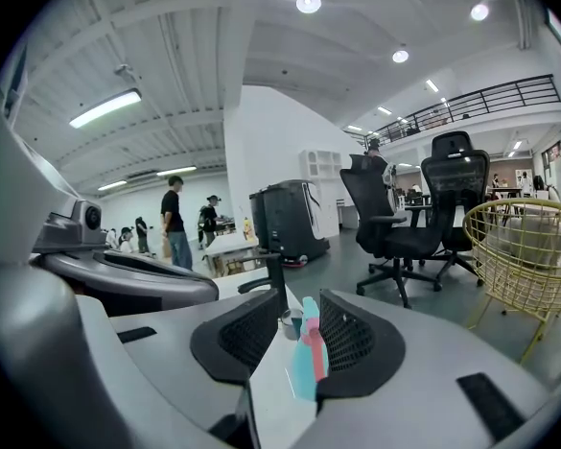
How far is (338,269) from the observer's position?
57.18 inches

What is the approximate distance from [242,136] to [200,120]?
0.941m

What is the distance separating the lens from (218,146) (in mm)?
3289

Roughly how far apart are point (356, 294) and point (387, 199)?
84.7cm

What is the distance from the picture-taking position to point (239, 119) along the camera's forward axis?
5.617 feet

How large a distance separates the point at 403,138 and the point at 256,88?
15.333 ft

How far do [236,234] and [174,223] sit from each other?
1.040 metres

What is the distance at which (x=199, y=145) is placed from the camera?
302.4 centimetres

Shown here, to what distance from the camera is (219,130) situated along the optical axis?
262.9 centimetres

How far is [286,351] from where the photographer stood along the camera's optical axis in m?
0.247

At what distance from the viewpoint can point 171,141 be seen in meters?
2.539

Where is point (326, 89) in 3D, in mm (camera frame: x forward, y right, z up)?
(4160, 1669, 5226)

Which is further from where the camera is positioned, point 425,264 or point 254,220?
point 254,220

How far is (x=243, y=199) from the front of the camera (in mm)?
1854

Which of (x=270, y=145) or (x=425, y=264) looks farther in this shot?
(x=270, y=145)

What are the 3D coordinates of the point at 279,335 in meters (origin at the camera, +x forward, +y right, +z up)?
(0.293, -0.007, -0.258)

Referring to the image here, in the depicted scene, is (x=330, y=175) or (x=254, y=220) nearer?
(x=254, y=220)
